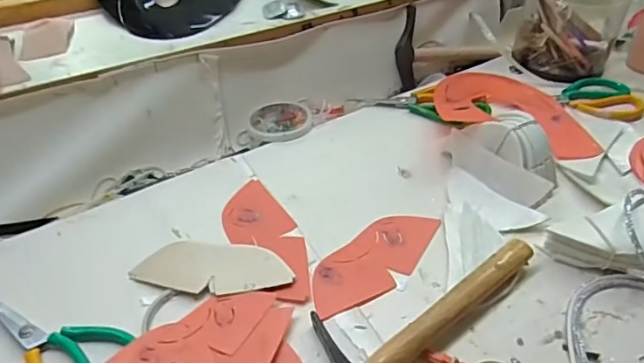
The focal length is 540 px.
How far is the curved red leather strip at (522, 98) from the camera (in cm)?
73.1
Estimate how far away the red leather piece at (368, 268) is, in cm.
54.4
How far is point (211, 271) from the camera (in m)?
0.528
